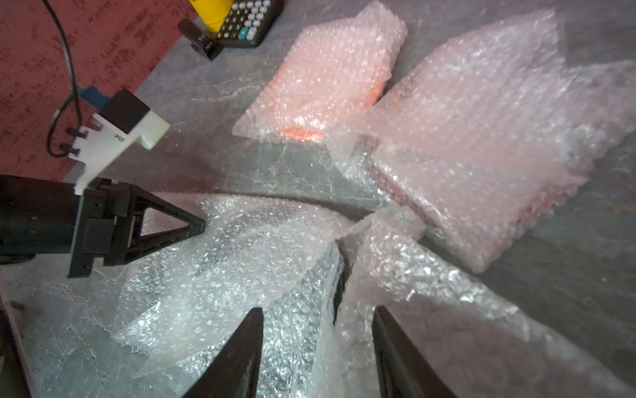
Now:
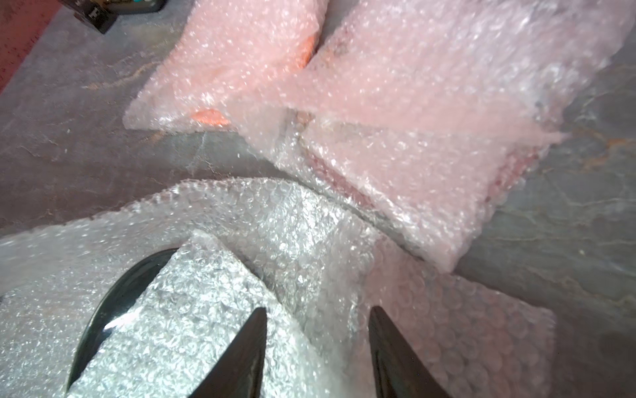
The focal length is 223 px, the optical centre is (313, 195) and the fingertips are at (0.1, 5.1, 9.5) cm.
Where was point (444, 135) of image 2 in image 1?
[487, 168]
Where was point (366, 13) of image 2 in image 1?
[430, 68]
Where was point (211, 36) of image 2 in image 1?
[304, 74]
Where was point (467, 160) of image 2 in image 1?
[504, 189]
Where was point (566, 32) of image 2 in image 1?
[598, 101]
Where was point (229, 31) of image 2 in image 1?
[318, 72]
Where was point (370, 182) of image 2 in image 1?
[423, 195]
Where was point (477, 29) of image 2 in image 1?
[523, 91]
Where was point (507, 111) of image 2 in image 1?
[542, 156]
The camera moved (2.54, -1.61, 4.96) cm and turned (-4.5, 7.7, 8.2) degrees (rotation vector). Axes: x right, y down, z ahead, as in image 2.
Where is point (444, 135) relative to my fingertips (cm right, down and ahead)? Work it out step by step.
Match in image 1: (487, 168)
Lens distortion: small
Corrected for the turn = (487, 168) rotated by (4.5, -7.7, -8.2) degrees = (439, 132)
Disparity in x = 439 - 444 = -5 px, too small to triangulate
Depth by eye ≈ 12.5 cm
Right of the camera ≈ 7.3 cm
Down from the camera ≈ -3.1 cm
Offset = (right, down, depth) - fingertips = (7.3, -3.1, 12.5) - (0.1, 5.1, 9.5) = (7.2, -8.2, 3.0) cm
Would the fingertips close on that exact spot? no
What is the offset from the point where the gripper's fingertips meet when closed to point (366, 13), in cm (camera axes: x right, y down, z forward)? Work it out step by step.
Match in image 1: (430, 68)
Lens distortion: small
Corrected for the turn = (430, 68) rotated by (4.5, -7.7, -8.2) degrees = (379, 38)
Disparity in y = 38 - 13 = 25 px
Pixels from centre = 38 - 195 = -157 px
Depth = (focal length * move down - pixels from centre * move ahead) / disparity = (223 * (-1.61) - (-157) * 4.96) / 25 = (-359.03 - (-778.72)) / 25 = 419.69 / 25 = 16.8 cm
Right of the camera ≈ 4.0 cm
Down from the camera ≈ -12.8 cm
Offset = (right, down, depth) - fingertips = (4.0, -12.8, 16.8) - (0.1, 5.1, 9.5) = (3.9, -17.9, 7.3) cm
Would the fingertips close on that exact spot? no
